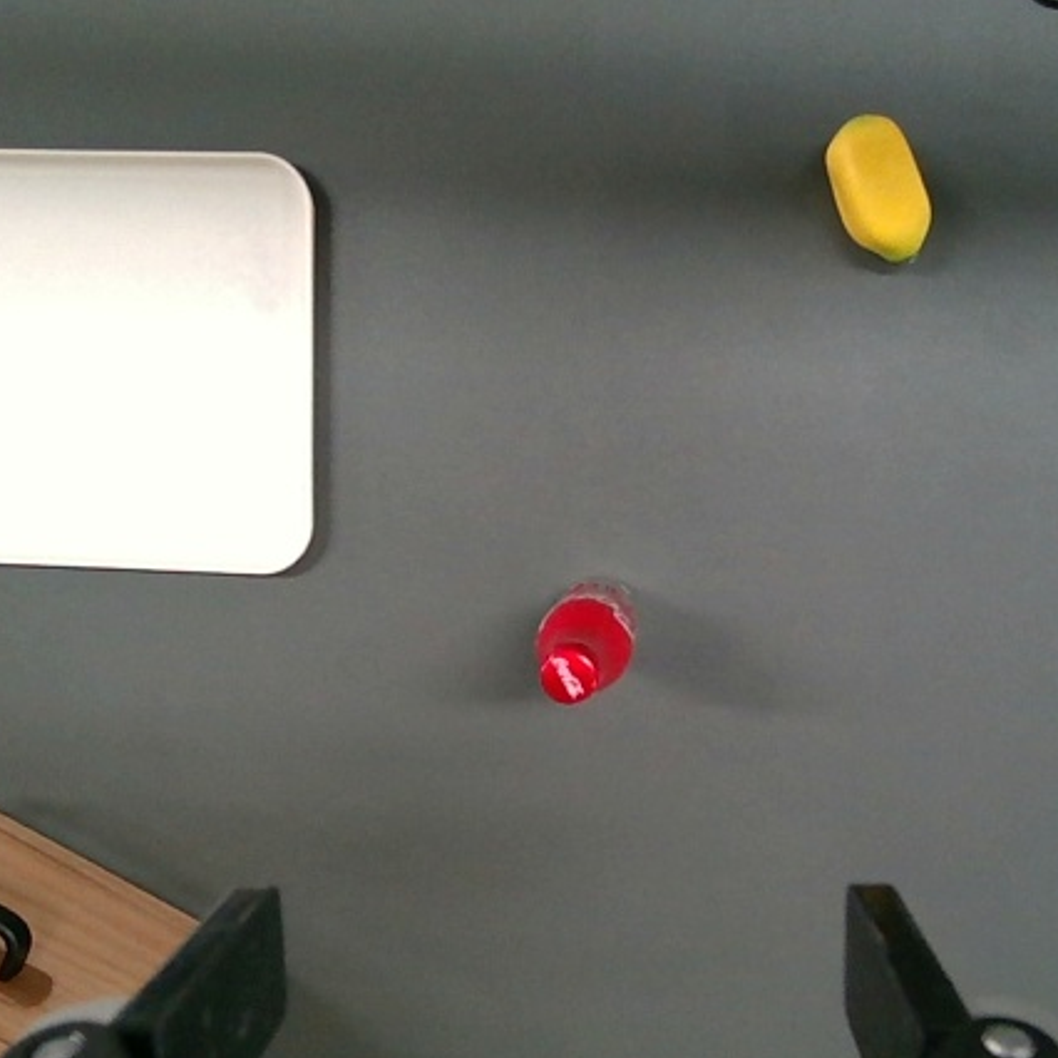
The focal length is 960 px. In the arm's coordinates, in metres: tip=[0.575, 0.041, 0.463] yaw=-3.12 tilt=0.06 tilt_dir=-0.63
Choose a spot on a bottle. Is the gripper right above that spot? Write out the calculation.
Bottle: at (582, 649)
Spot straight below the gripper: (637, 588)
Offset right in the image ≈ -0.022 m
Offset up in the image ≈ -0.011 m
Image right, in the arm's axes = (cos(yaw), sin(yaw)) = (cos(-3.12), sin(-3.12)) = (-1.000, -0.022)
Image up, in the arm's axes = (-sin(yaw), cos(yaw)) = (0.022, -1.000)
Move = offset right × image right + offset up × image up = -0.022 × (-1.000, -0.022) + (-0.011) × (0.022, -1.000) = (0.022, 0.011) m
New position = tip + move = (0.575, 0.041) + (0.022, 0.011) = (0.597, 0.052) m
Distance to move = √(0.022² + 0.011²) = 0.025 m
Lined up (within 0.02 m)? 0.025 ≥ 0.02, so no
